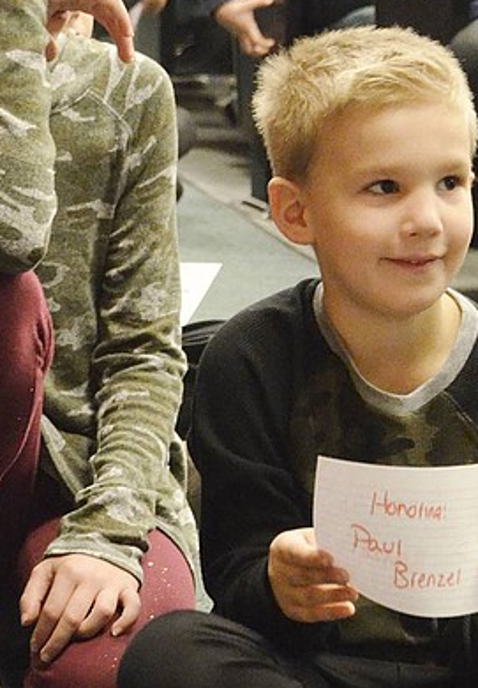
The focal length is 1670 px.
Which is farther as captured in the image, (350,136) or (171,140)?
(171,140)

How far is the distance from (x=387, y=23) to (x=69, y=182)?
5.22 ft

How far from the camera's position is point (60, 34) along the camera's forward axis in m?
1.31

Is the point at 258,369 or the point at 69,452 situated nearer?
the point at 258,369

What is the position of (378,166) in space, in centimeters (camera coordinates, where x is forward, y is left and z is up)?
(102, -8, 11)

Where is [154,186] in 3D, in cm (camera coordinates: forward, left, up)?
(134, 7, 13)

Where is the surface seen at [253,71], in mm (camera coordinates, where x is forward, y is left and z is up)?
(3608, -30, 584)

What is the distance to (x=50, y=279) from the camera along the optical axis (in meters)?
1.32

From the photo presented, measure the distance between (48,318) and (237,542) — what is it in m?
0.26

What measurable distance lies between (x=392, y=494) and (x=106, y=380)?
0.44 meters

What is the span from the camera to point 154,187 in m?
1.34

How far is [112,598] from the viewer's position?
1.16 m

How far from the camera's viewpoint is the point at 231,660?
1.00m

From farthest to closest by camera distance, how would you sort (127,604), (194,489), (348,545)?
(194,489)
(127,604)
(348,545)

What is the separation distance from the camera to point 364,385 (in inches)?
41.9

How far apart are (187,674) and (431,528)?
0.59ft

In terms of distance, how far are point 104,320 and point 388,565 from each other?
1.52ft

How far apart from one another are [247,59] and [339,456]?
103 inches

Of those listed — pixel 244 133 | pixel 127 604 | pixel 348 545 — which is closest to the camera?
pixel 348 545

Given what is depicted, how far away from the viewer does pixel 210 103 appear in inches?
210

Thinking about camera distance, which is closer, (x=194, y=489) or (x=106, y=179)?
(x=106, y=179)

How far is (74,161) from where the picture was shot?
131cm

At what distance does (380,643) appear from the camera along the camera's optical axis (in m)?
1.06
